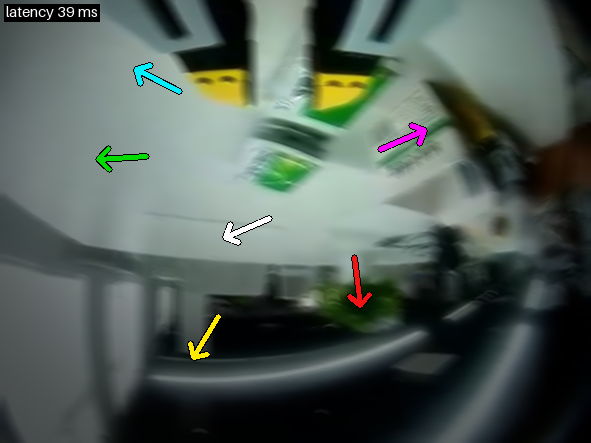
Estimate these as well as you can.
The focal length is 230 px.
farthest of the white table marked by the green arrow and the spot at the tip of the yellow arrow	spot at the tip of the yellow arrow
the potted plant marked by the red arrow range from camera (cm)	81
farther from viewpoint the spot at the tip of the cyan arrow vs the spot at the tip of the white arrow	spot at the tip of the white arrow
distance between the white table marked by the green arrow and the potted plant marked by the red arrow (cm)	88
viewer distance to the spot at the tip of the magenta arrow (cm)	14
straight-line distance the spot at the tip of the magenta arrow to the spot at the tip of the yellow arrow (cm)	476
